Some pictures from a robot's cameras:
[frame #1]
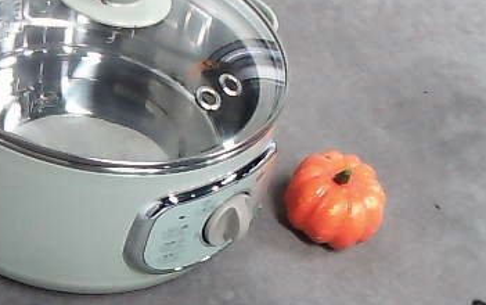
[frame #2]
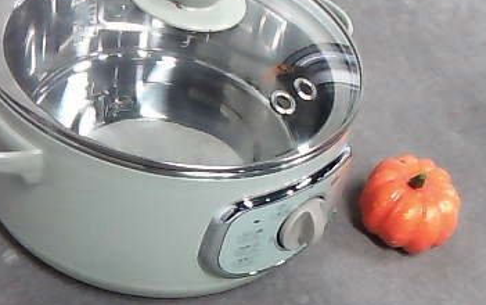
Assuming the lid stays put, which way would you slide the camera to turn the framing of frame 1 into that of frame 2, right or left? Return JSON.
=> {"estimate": "left"}
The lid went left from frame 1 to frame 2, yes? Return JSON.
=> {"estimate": "no"}
